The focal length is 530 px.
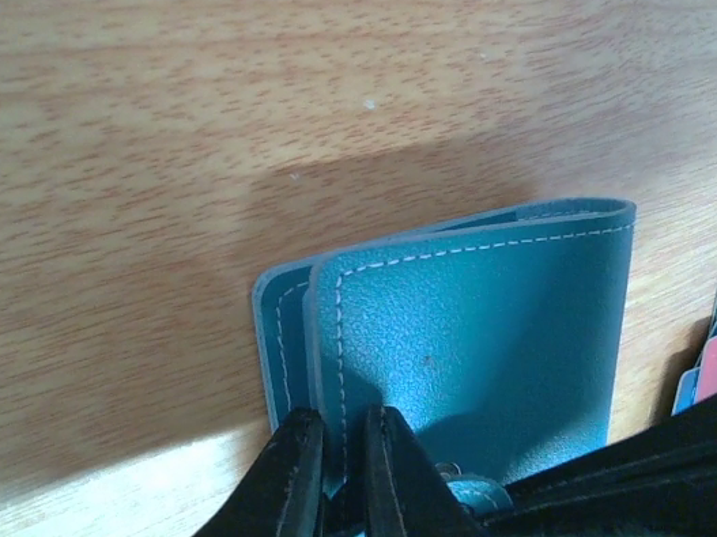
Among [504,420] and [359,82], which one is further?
[504,420]

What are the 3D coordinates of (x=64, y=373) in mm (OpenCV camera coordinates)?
(-45, 16, 79)

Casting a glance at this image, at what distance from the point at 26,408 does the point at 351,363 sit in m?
0.050

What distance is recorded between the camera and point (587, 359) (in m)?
0.115

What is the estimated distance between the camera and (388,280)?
3.37 inches

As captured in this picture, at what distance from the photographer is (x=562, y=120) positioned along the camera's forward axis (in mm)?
117

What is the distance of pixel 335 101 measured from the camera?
0.287ft

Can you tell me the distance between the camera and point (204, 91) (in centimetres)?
7.6

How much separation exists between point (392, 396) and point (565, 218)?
0.046 metres

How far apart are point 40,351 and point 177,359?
0.021 meters

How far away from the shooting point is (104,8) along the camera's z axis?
0.218ft

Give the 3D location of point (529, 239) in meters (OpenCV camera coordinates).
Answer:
(0.031, -0.005, 0.097)

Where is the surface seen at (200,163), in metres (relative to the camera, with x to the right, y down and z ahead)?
(-0.024, -0.016, 0.080)

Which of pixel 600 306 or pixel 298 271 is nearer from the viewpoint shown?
pixel 298 271

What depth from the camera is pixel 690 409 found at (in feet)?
0.300

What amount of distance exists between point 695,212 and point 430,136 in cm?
10.2

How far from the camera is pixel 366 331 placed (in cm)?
8.6

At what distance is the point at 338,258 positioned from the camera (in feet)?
0.265

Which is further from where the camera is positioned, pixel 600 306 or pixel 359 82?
pixel 600 306

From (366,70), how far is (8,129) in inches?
2.12

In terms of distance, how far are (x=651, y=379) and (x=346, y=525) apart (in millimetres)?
126
